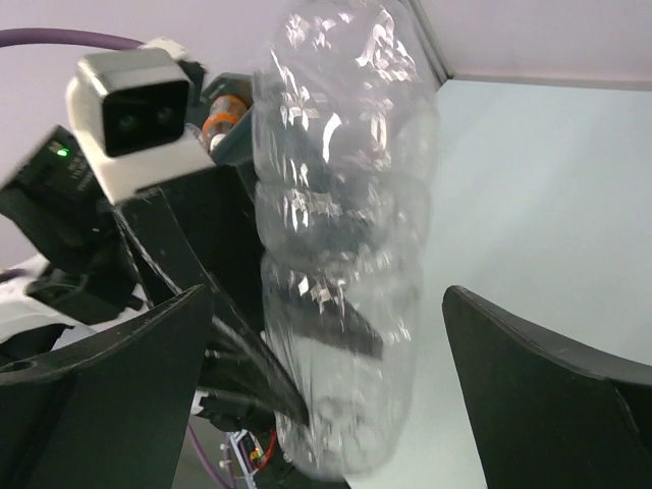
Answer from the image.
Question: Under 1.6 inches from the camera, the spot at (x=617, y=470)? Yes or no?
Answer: no

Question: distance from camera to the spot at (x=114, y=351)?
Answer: 3.3 inches

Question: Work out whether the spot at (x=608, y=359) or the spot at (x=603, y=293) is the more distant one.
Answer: the spot at (x=603, y=293)

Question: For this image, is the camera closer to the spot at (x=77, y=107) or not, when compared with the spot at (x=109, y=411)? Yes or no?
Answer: no

